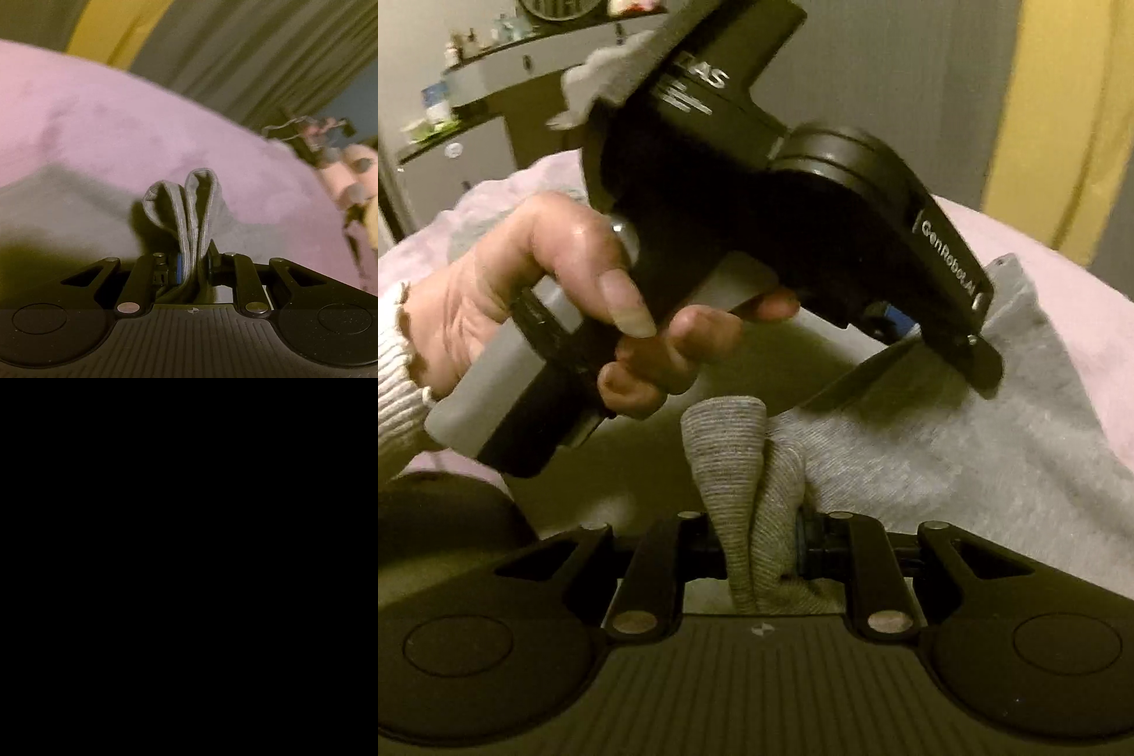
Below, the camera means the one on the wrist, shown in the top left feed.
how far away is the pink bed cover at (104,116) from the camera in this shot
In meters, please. 0.267 meters
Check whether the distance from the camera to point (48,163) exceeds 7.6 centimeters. Yes
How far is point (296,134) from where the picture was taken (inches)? 48.9 inches
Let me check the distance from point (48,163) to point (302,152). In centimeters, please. 131.0 centimeters
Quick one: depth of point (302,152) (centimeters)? 118.2 centimeters
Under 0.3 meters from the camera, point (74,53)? No
